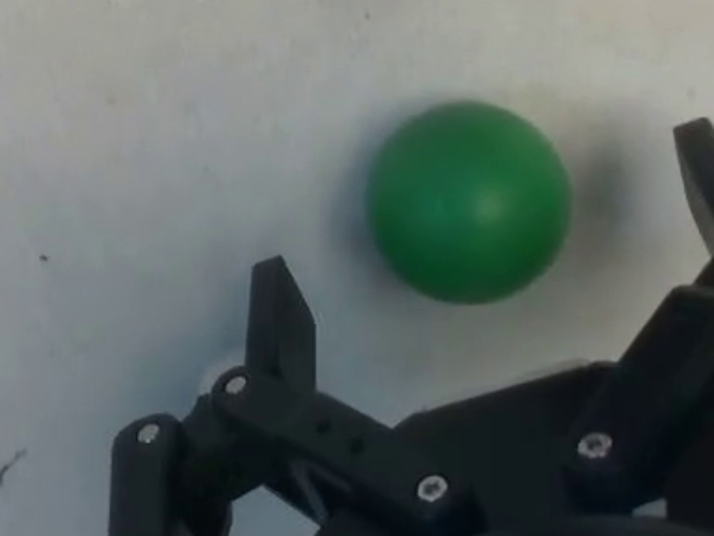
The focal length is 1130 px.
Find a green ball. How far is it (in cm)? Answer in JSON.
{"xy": [467, 187], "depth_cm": 23.1}
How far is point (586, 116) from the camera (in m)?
0.259
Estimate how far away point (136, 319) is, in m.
0.288
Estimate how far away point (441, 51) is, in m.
0.248
